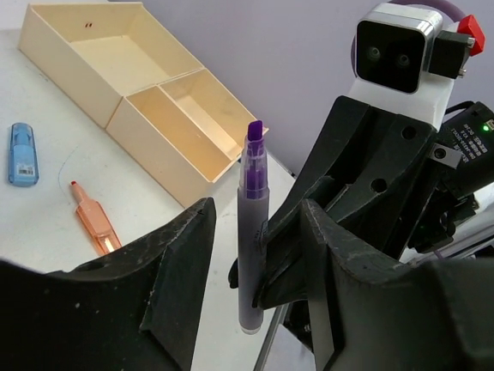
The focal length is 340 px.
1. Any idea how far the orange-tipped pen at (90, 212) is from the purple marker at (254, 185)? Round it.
Straight line: 13 inches.
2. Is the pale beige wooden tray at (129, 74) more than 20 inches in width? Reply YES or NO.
NO
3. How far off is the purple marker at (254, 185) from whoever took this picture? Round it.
Roughly 4 inches from the viewpoint.
